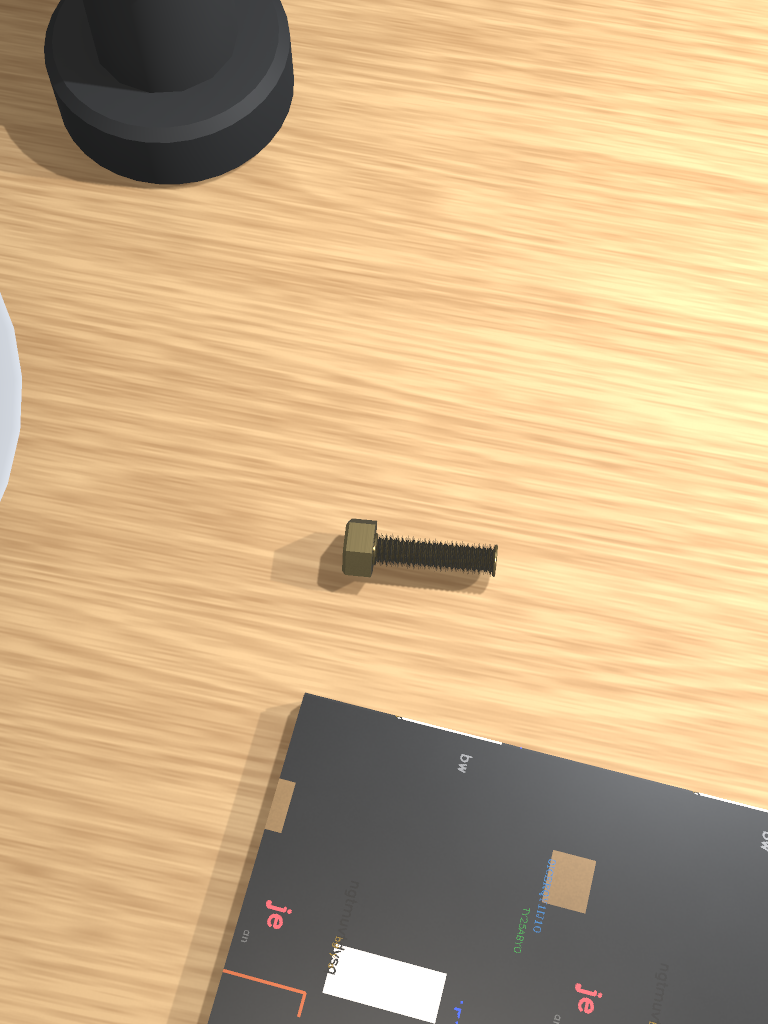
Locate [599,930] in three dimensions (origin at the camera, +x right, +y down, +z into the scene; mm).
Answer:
(69, 133, 492)

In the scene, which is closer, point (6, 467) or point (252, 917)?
point (252, 917)

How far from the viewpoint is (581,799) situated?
1.667ft

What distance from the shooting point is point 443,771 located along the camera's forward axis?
51.2cm

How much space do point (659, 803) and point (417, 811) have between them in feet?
0.261

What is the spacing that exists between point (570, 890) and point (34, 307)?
0.296m

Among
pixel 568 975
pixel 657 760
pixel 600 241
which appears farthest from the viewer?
pixel 600 241

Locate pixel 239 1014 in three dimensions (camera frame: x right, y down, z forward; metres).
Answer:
(-0.045, 0.157, 0.482)

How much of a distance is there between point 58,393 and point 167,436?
4.6 centimetres

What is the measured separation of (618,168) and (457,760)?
0.253 meters

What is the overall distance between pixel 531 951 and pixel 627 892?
36 mm

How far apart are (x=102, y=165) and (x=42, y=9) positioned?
89 millimetres

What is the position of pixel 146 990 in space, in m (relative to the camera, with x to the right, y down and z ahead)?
(-0.076, 0.154, 0.495)

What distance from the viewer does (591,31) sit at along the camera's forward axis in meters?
0.644

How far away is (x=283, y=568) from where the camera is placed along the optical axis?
1.810ft

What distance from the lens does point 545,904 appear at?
495 millimetres

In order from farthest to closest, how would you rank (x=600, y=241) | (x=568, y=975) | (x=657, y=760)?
(x=600, y=241), (x=657, y=760), (x=568, y=975)

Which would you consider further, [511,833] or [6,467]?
[6,467]

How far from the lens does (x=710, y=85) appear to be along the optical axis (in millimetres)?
633

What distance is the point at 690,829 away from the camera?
19.84 inches

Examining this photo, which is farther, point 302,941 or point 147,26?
point 147,26

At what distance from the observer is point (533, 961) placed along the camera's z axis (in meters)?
0.488

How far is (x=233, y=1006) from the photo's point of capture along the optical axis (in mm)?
483
